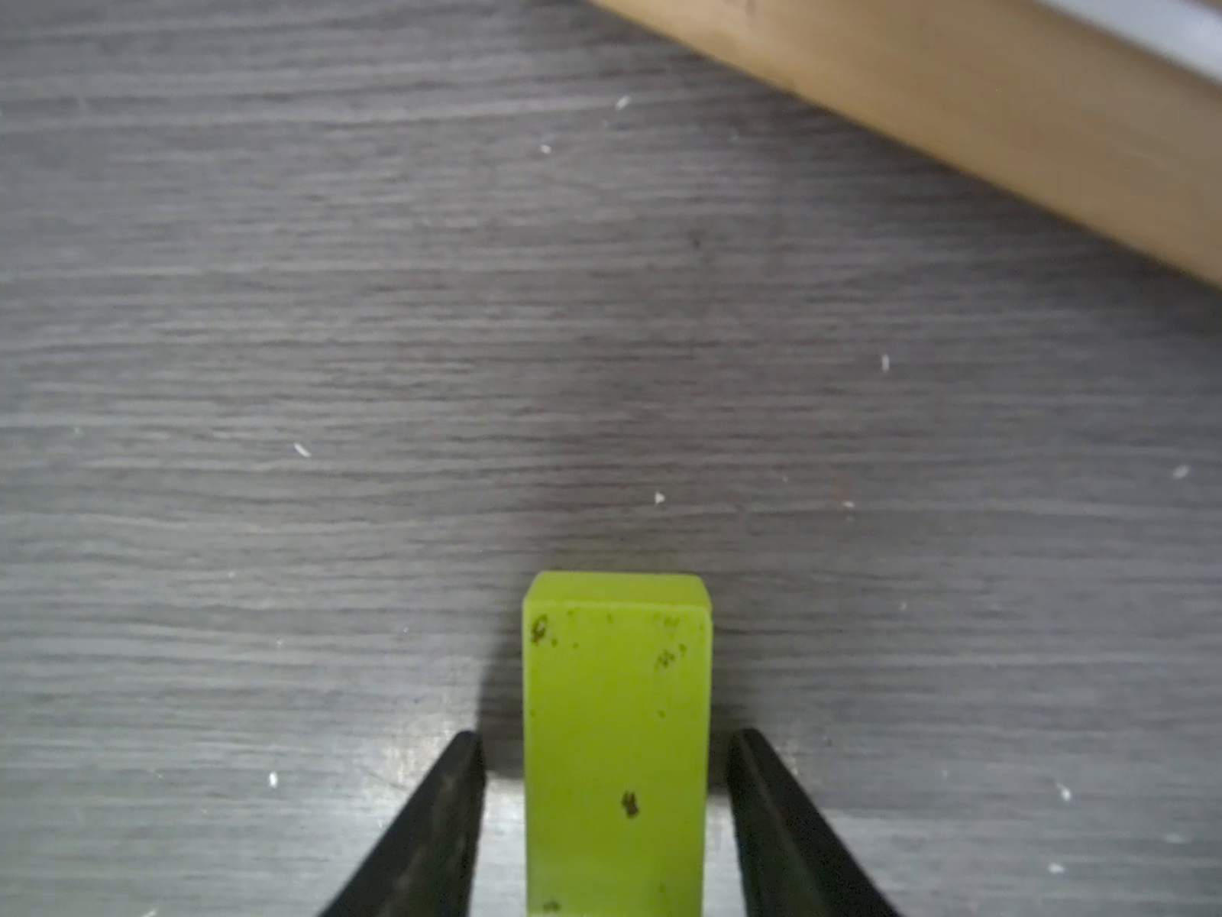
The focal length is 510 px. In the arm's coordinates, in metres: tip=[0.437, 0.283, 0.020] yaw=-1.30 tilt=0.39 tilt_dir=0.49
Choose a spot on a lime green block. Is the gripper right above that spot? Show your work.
Lime green block: pixel (619, 632)
Going straight down, the gripper lands at: (620, 755)
Offset right in the picture: about 0.001 m
Offset up in the picture: about 0.029 m
Picture right, in the arm's axes = (cos(yaw), sin(yaw)) = (cos(-1.30), sin(-1.30)) = (0.267, -0.964)
Picture up, in the arm's axes = (-sin(yaw), cos(yaw)) = (0.964, 0.267)
Move = offset right * picture right + offset up * picture up = 0.001 * (0.267, -0.964) + 0.029 * (0.964, 0.267) = (0.028, 0.007) m
Goal = tip + move = (0.437, 0.283) + (0.028, 0.007) = (0.465, 0.290) m
Length of the move = sqrt(0.028^2 + 0.007^2) = 0.029 m
Lined up (within 0.02 m)? 0.029 >= 0.02, so no
